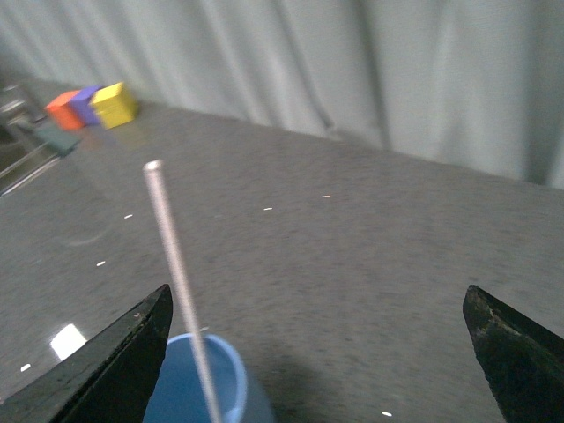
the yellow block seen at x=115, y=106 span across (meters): 0.081
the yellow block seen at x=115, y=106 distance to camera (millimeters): 720
